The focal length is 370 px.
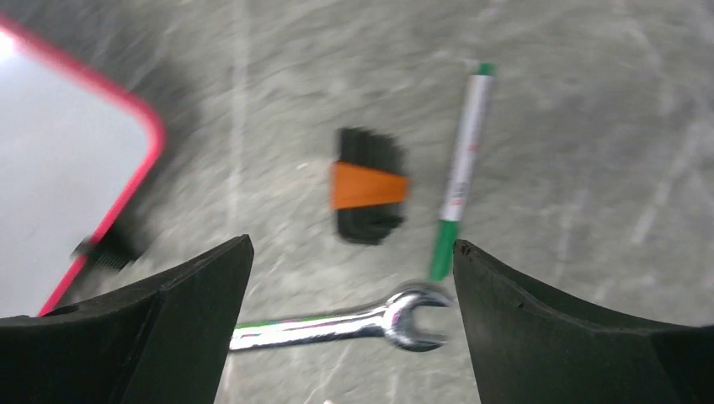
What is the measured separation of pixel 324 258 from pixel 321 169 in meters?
0.063

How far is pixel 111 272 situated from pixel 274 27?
22.3 centimetres

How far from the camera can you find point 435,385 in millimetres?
263

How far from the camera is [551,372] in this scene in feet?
0.234

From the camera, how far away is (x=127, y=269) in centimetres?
28.0

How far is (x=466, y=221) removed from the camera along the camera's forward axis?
0.246 meters

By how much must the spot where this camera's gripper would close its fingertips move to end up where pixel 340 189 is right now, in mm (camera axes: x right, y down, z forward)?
(-10, -26, 96)

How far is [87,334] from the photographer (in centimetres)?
6.3

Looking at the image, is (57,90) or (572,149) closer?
(57,90)

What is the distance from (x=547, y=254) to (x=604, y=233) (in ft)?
0.126

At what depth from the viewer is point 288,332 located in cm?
26.7

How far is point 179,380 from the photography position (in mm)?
95

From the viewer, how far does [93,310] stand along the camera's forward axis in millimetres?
73

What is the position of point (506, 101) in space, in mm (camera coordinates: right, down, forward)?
(92, -64, 234)

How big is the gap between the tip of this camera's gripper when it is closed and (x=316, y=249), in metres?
0.116

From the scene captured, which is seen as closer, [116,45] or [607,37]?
[607,37]

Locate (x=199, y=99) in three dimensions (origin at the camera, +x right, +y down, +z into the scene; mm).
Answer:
(-116, -71, 257)

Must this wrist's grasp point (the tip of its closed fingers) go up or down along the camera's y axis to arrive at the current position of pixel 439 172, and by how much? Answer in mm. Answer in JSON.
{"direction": "up", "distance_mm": 37}

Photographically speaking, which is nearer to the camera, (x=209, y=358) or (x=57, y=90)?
(x=209, y=358)

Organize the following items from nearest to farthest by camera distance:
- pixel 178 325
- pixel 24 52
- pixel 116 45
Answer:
pixel 178 325 → pixel 24 52 → pixel 116 45

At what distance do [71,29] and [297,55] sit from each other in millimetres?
170

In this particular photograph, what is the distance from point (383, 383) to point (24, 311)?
0.259 m

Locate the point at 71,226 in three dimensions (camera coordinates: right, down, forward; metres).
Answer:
(-0.192, 0.017, 0.237)

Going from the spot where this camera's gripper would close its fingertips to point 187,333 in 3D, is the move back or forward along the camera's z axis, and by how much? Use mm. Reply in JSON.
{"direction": "back", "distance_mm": 51}

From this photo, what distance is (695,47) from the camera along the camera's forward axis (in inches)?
8.58

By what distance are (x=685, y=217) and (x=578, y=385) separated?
23.8cm

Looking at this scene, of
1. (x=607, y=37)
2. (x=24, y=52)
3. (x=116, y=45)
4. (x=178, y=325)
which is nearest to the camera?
(x=178, y=325)
